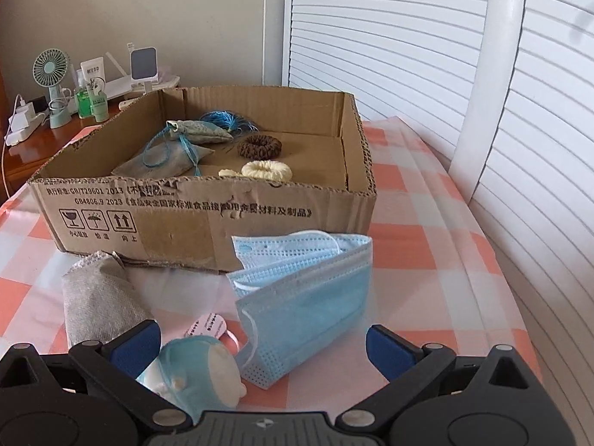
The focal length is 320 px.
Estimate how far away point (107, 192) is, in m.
0.189
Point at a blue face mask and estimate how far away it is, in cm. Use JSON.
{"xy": [300, 288], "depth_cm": 16.7}
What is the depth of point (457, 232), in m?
0.260
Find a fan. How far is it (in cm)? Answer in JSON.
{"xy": [50, 69], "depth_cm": 56.3}
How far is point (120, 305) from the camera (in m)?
0.191
